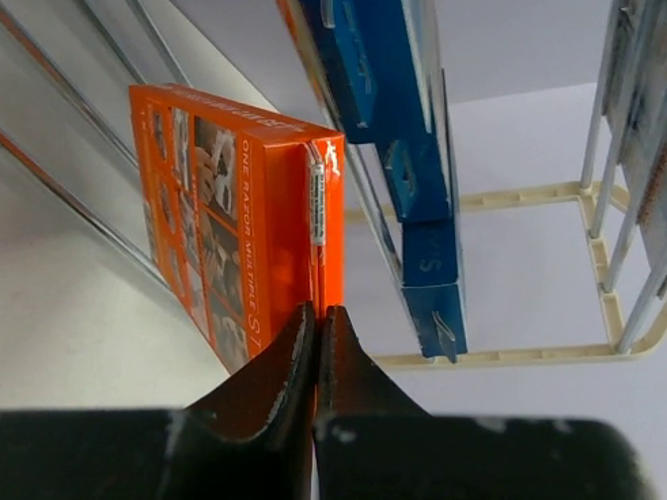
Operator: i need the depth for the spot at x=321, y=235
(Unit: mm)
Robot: 139 mm.
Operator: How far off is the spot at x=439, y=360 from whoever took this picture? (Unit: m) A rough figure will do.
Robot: 0.48 m.
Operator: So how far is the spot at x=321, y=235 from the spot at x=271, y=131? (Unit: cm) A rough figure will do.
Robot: 3 cm.
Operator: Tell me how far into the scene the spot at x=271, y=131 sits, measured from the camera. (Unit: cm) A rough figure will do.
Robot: 15 cm.
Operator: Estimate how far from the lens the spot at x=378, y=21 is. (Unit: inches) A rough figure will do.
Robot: 7 in.
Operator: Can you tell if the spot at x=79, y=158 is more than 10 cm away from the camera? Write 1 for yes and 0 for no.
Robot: 1
